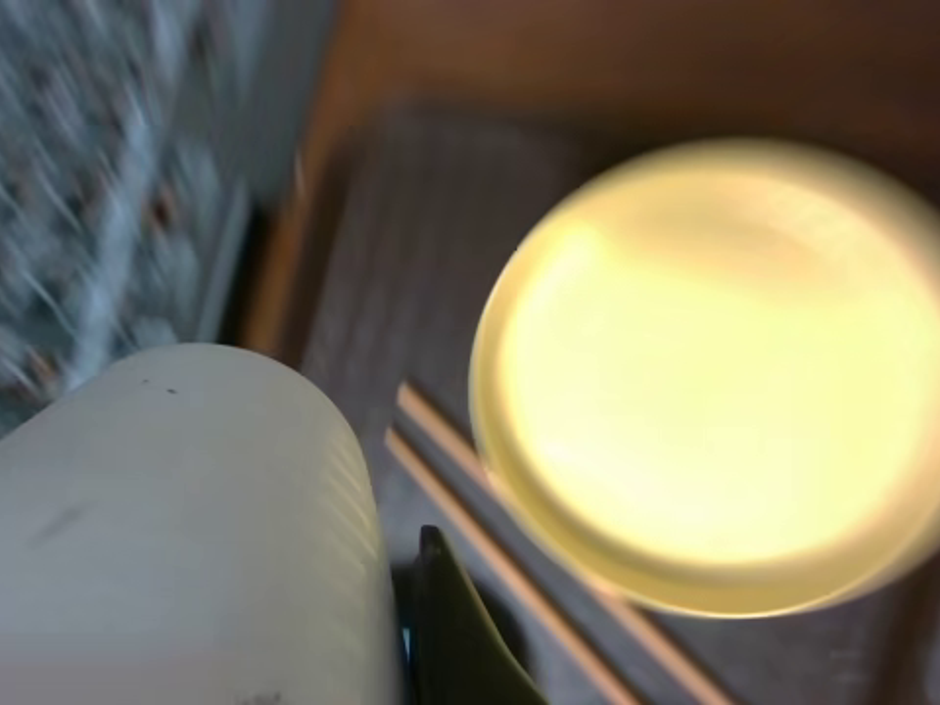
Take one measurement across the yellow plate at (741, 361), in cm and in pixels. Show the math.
Actual size ≈ 20.0 cm
Edges: (740, 141), (740, 615)
Size in pixels = 615 − 141 = 474 px
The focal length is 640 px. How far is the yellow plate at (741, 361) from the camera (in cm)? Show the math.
Depth = focal length × actual size / size in pixels = 640 × 20.0 / 474 = 27.0 cm
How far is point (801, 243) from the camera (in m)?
0.261
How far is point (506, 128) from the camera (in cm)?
31.0
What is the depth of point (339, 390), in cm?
33.5
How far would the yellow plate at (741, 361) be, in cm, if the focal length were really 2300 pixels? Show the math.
Depth = focal length × actual size / size in pixels = 2300 × 20.0 / 474 = 97.0 cm
